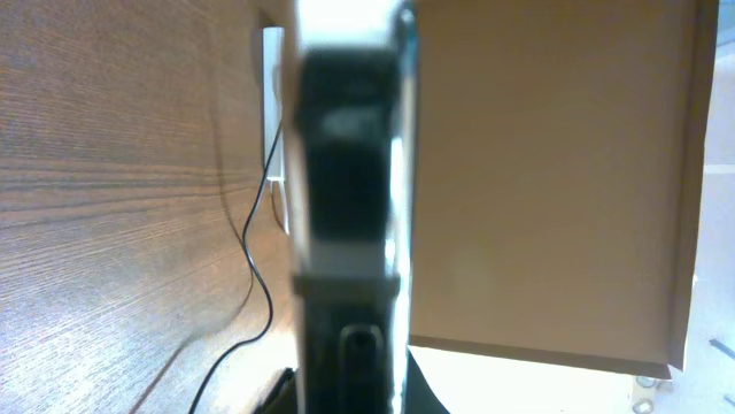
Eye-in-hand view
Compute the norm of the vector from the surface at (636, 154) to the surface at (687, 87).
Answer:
They're about 6.3in apart.
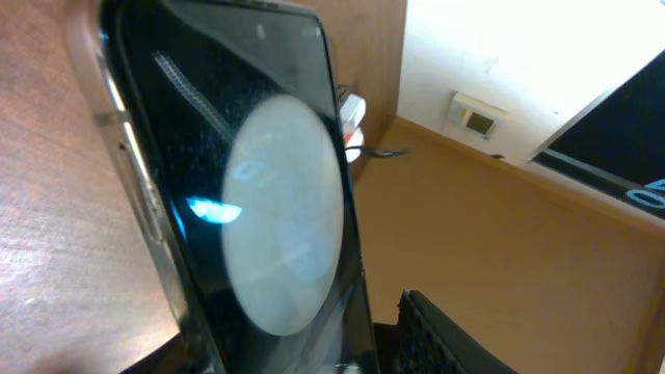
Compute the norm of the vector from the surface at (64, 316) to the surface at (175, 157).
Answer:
They're about 11.6in apart.
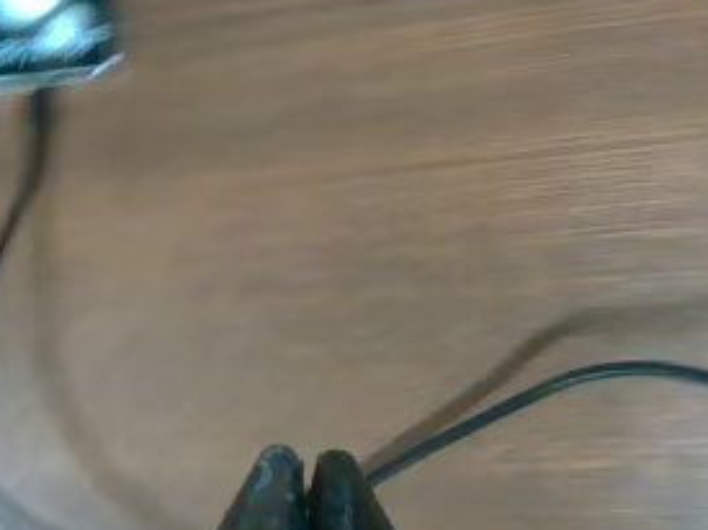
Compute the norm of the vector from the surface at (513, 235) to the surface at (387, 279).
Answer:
They're about 1.9in apart.
